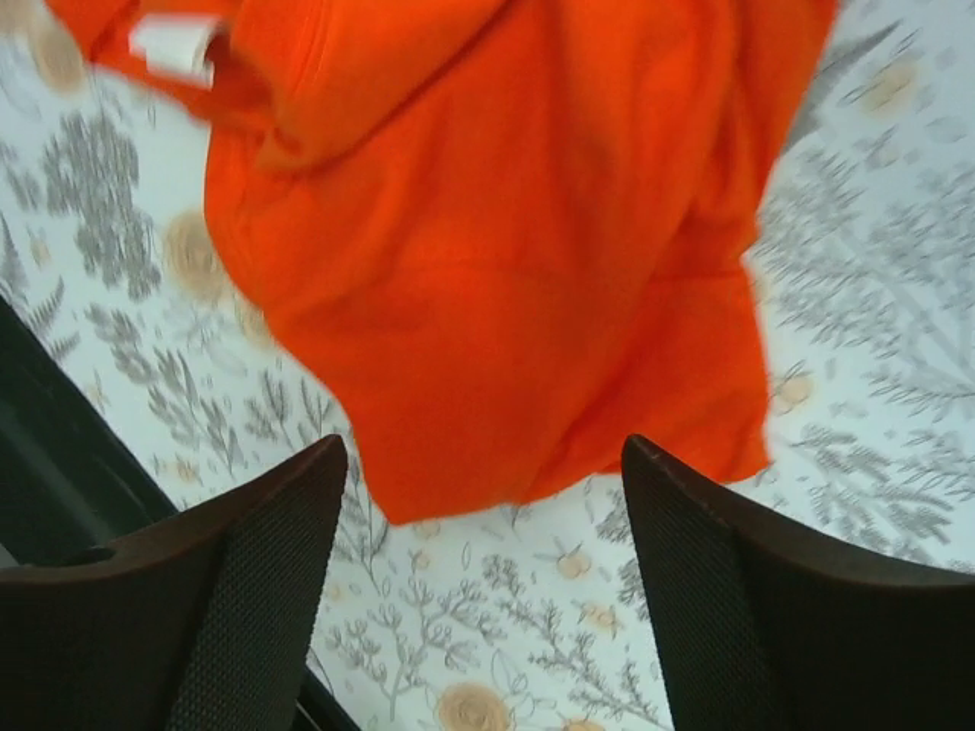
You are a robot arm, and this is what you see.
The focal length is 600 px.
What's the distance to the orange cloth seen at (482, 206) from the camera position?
Somewhere near 21.3 centimeters.

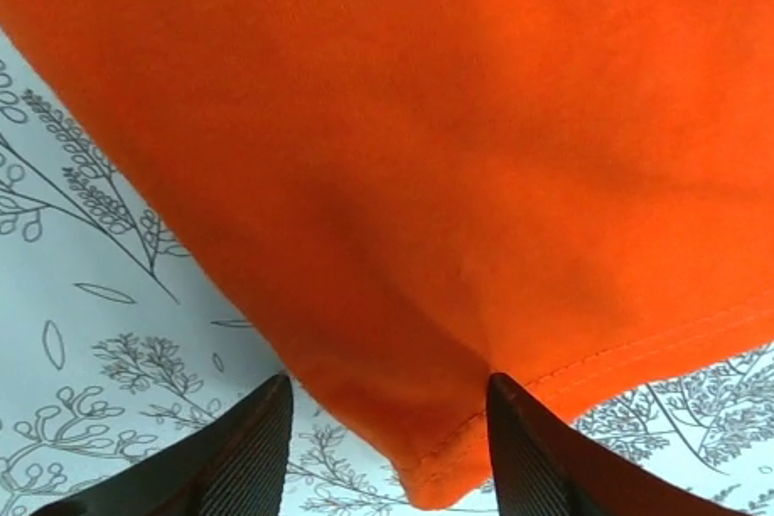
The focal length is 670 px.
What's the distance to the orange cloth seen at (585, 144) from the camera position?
Somewhere near 11.5 centimeters.

